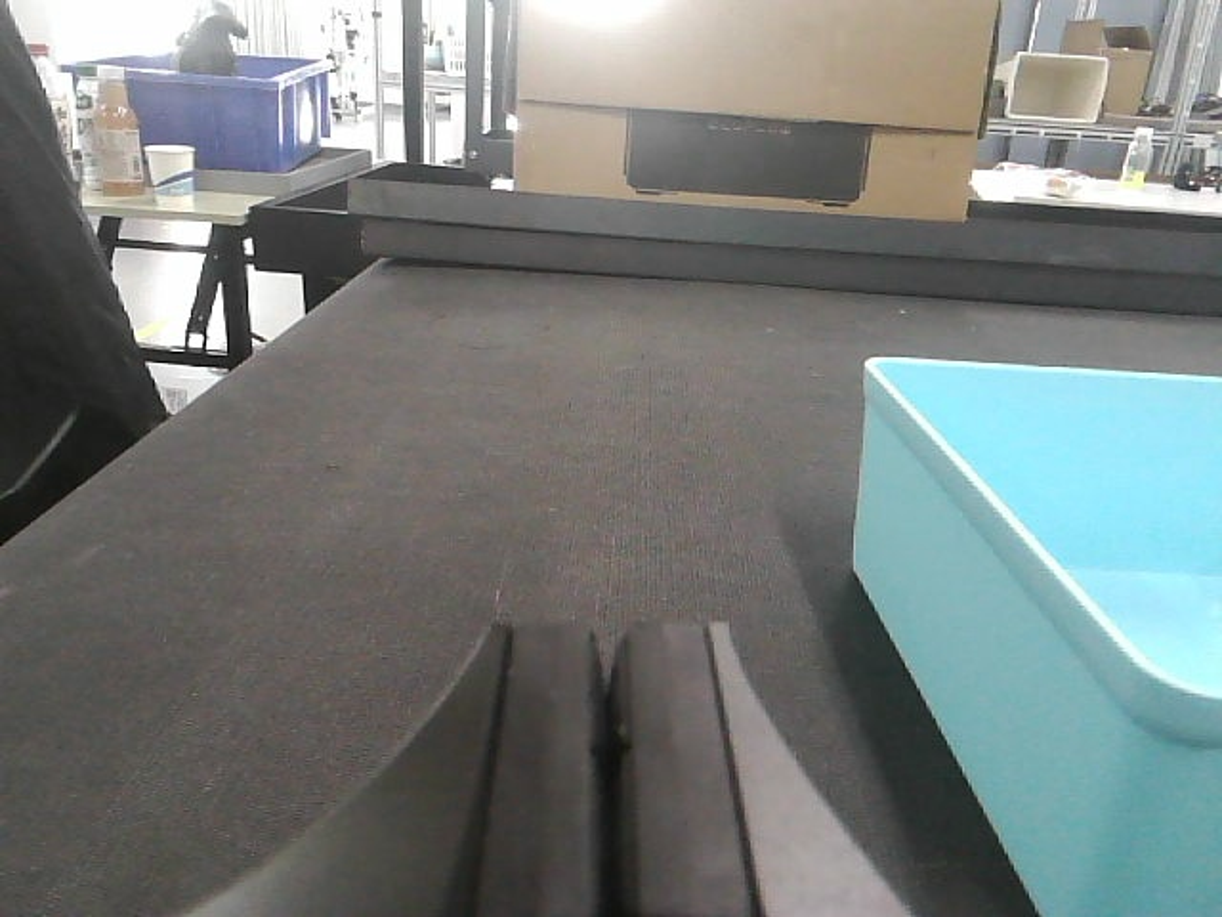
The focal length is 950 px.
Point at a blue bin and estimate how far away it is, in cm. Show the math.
Pixel: (260, 119)
Edge pixels: (210, 77), (210, 169)
Apparent size = 169 - 77 = 92 px
Real size ≈ 13.6 cm
Depth = focal length × real size / apparent size = 950 × 13.6 / 92 = 140.4 cm
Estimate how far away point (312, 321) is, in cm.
79.4
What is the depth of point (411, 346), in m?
0.739
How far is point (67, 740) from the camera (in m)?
0.322
